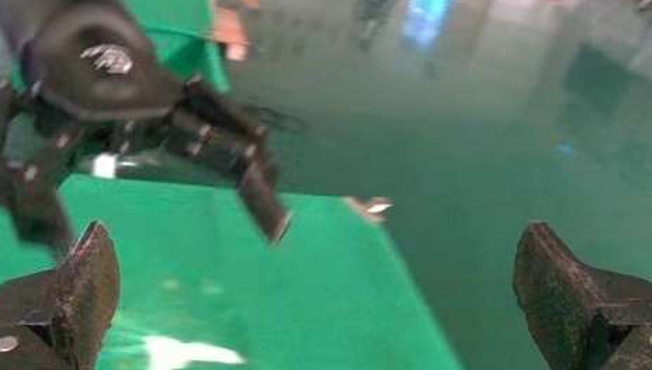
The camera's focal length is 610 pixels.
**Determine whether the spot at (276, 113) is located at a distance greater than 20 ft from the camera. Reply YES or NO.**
NO

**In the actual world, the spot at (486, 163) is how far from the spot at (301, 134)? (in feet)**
Around 3.0 ft.

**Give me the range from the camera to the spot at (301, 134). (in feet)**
Estimated at 9.0 ft.

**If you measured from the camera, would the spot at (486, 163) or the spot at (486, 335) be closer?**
The spot at (486, 335) is nearer the lens.

